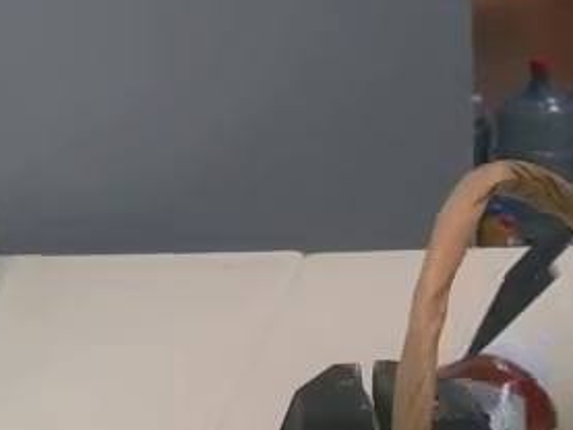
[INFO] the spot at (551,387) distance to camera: 41.2 centimetres
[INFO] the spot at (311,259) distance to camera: 63.2 centimetres
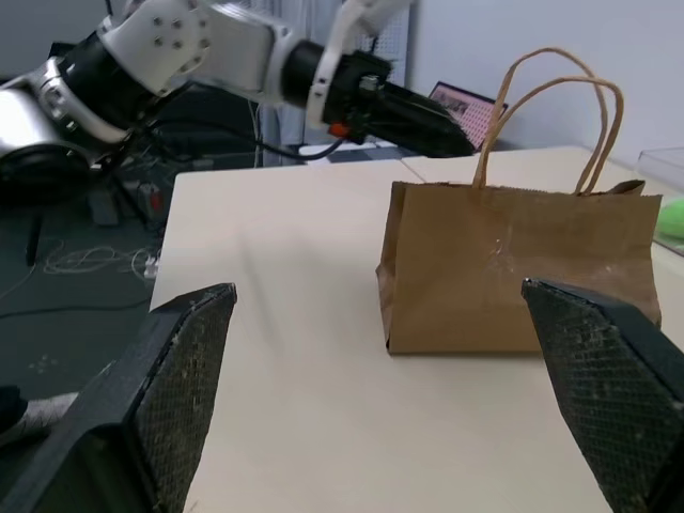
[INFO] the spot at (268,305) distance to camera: 39.8 centimetres
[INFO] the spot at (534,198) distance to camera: 30.8 centimetres
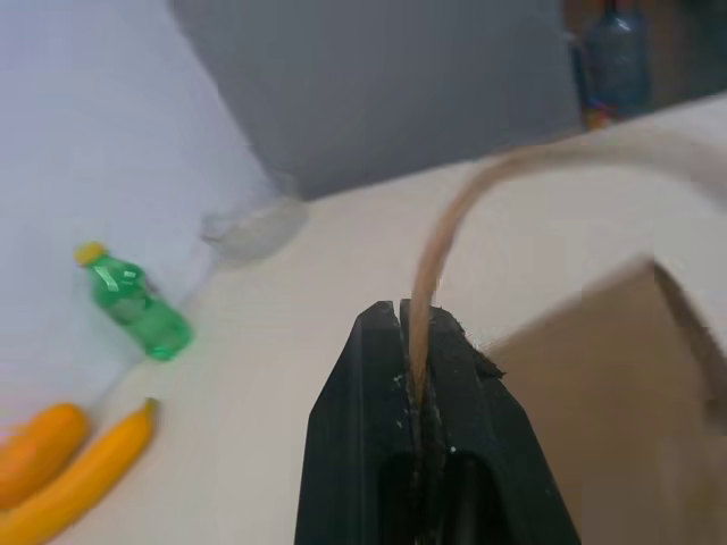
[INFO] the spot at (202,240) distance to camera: 70.8 centimetres
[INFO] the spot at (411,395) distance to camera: 6.5 centimetres
